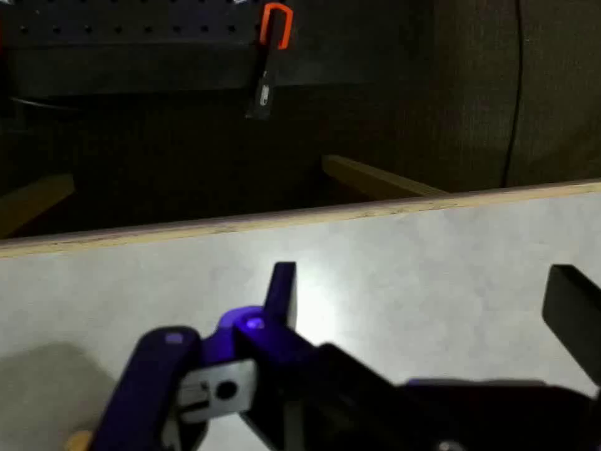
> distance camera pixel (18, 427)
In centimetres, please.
Close to 49.6 cm.
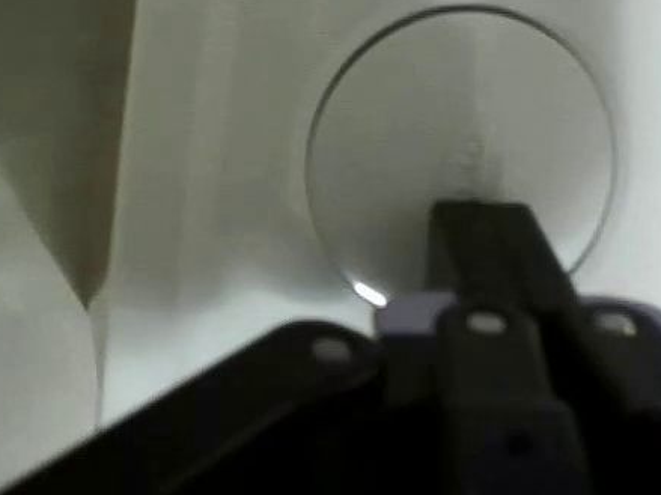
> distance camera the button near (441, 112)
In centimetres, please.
Close to 18.5 cm.
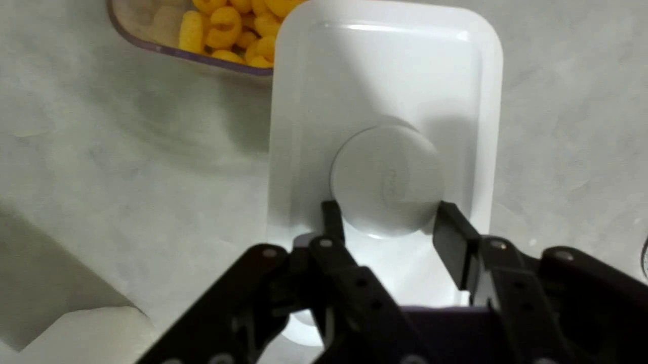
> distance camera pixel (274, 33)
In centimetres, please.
Close to 31.2 cm.
